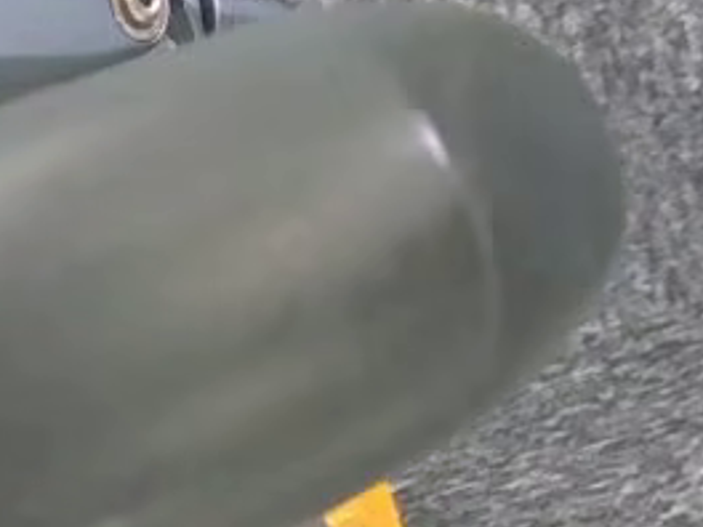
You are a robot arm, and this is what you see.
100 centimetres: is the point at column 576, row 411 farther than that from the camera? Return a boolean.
False
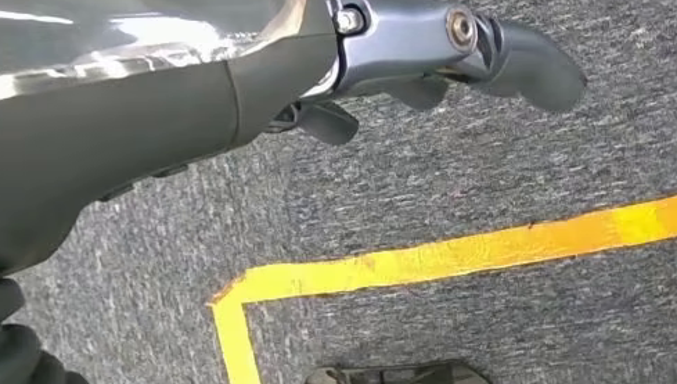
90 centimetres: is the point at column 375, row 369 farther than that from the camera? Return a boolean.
False
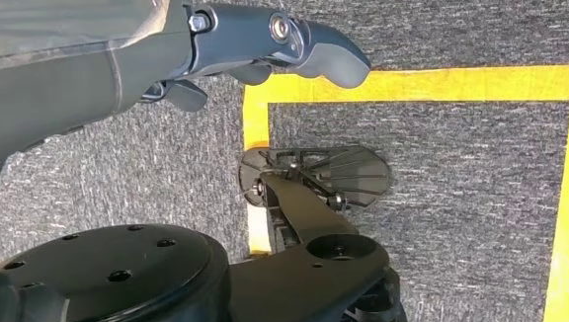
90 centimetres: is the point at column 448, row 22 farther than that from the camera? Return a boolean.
False
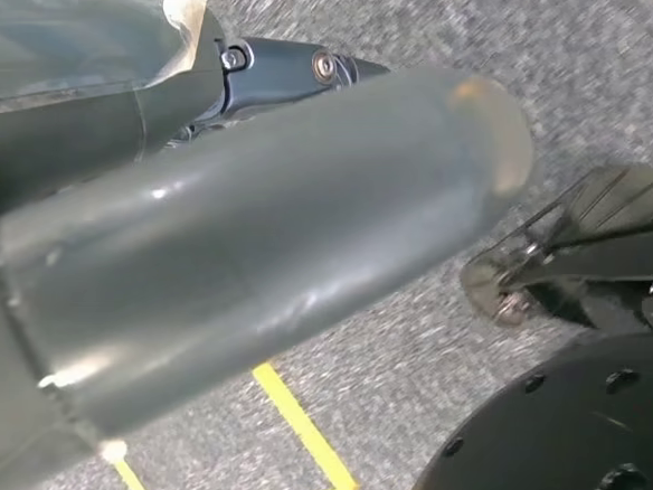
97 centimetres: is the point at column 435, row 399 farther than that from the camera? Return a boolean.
False
